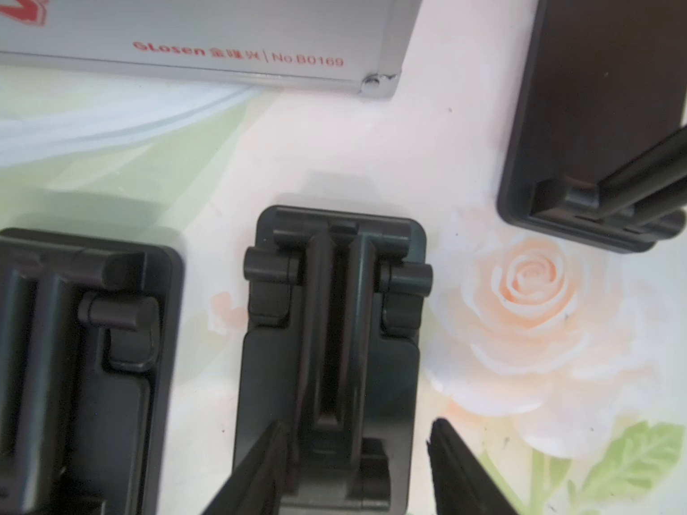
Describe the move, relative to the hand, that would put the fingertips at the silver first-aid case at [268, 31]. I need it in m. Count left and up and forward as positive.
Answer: [+0.029, +0.105, +0.050]
